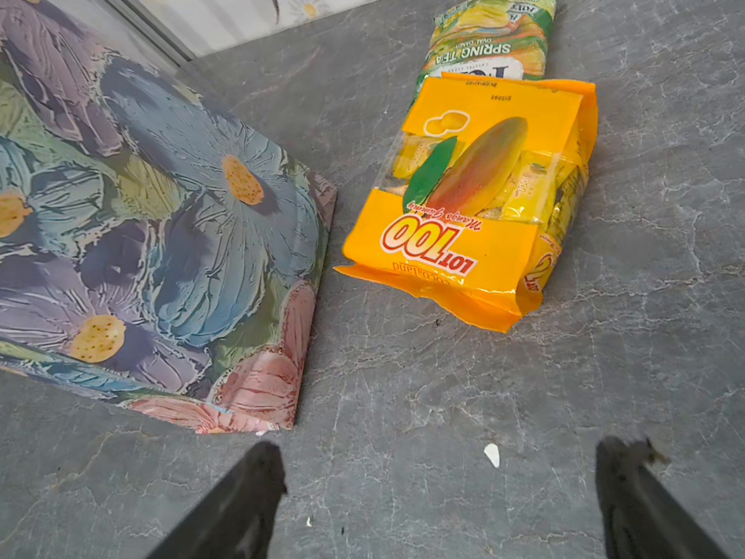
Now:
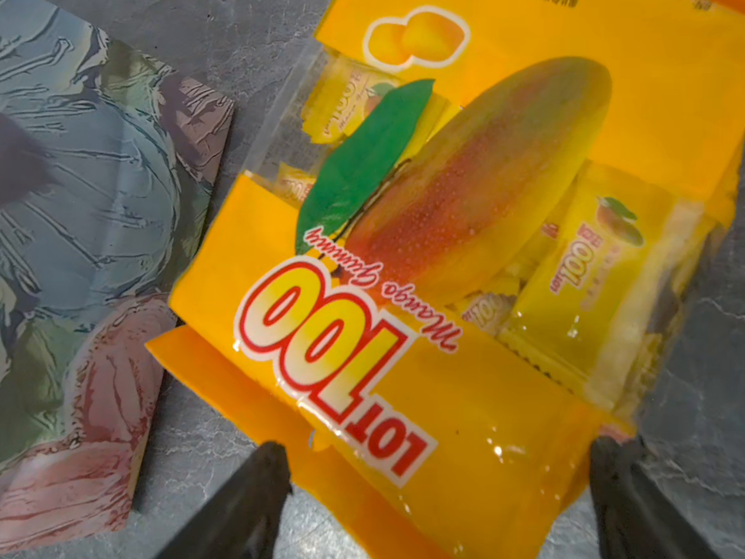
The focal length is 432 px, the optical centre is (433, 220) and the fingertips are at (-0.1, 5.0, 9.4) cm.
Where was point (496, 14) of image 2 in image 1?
[479, 108]
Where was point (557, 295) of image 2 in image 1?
[517, 197]
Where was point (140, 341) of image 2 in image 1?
[304, 306]
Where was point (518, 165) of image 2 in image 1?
[496, 159]
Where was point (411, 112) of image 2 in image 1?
[448, 150]
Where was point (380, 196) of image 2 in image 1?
[439, 184]
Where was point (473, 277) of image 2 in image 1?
[483, 203]
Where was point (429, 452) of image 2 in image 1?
[475, 264]
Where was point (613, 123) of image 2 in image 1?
[530, 136]
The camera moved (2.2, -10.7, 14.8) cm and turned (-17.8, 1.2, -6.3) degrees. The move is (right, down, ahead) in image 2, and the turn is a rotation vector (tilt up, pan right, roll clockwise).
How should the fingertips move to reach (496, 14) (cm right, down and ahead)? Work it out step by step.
Match in image 1: (479, 108)
Lens distortion: small, but non-square pixels can throw off triangulation
Estimated depth ≈ 13.0 cm
Right of the camera ≈ 1.9 cm
Down from the camera ≈ -5.8 cm
From the fingertips = (right, down, depth) - fingertips = (1.9, -5.8, 13.0) - (-0.1, 5.0, 9.4) = (2.0, -10.8, 3.6) cm
If I closed now, would that point be between the fingertips? no
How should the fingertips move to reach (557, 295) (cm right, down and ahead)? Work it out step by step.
Match in image 1: (517, 197)
Lens distortion: small
Corrected for the turn = (517, 197) rotated by (17.8, -1.2, 6.3) degrees = (523, 66)
Disparity in y = 66 - 295 = -229 px
Pixels from centre = 66 - 220 = -154 px
Depth = (focal length * move down - pixels from centre * move ahead) / disparity = (432 * (-10.7) - (-154) * 14.8) / (-229) = (-4622.4 - (-2279.2)) / (-229) = -2343.2 / (-229) = 10.2 cm
Right of the camera ≈ 2.9 cm
Down from the camera ≈ 1.6 cm
From the fingertips = (right, down, depth) - fingertips = (2.9, 1.6, 10.2) - (-0.1, 5.0, 9.4) = (3.0, -3.4, 0.8) cm
If I closed now, would that point be between the fingertips? no
